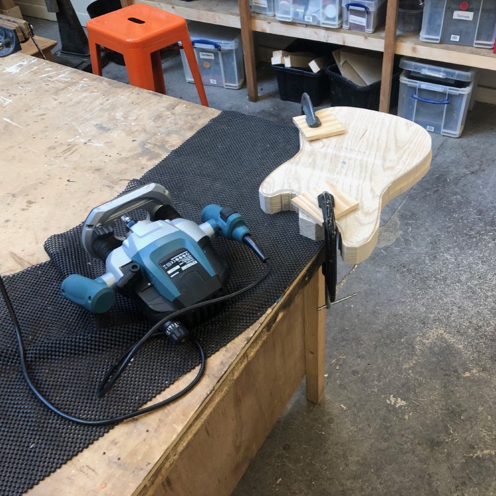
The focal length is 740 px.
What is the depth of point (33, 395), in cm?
203.2
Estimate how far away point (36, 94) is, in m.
2.890
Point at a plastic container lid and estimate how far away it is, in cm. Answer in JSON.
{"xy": [438, 70], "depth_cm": 385.9}
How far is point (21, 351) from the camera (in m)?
2.088
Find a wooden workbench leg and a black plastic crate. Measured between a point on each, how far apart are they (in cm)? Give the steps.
Wooden workbench leg: pixel (314, 337), depth ~ 271.8 cm
Black plastic crate: pixel (357, 92), depth ~ 409.9 cm
Gap in the image plane ~ 125.3 cm
Depth gap = 409.9 - 271.8 = 138.1 cm
Straight-line distance = sqrt(gap in the image plane**2 + depth gap**2) = sqrt(125.3**2 + 138.1**2) = 186.5 cm
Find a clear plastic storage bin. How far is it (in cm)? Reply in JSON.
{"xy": [435, 96], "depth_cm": 396.9}
